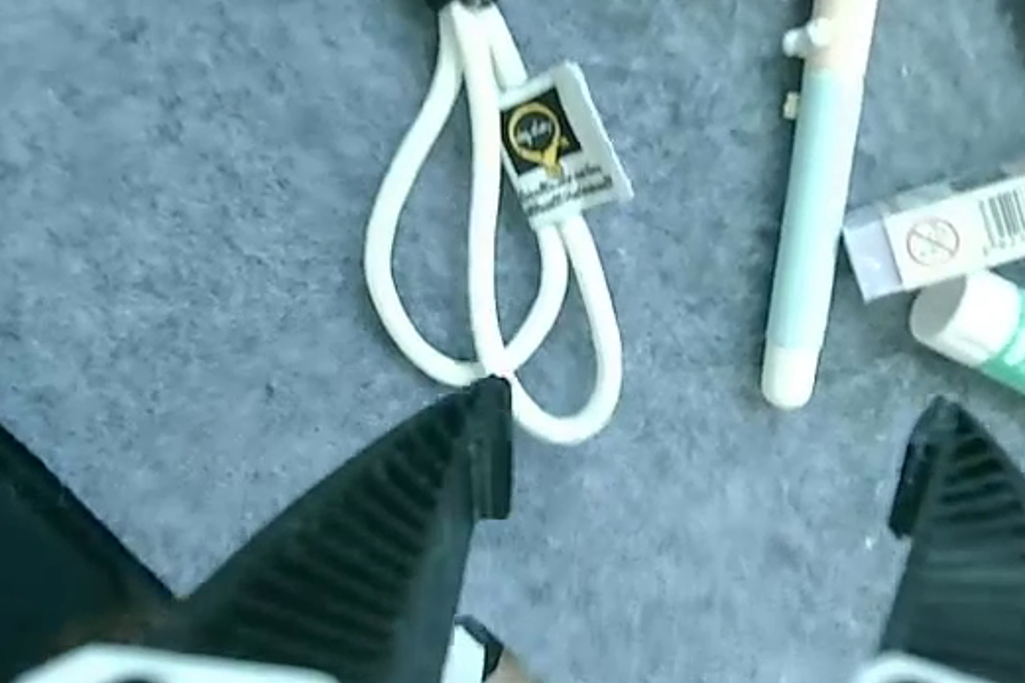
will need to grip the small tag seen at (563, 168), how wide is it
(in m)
About 0.022 m, judging by the image.
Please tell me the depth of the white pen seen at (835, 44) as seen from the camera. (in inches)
6.9 in, roughly.
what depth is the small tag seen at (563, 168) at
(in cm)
Maybe 17.9 cm.
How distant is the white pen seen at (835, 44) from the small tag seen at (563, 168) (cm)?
Somewhere around 5.9 cm.
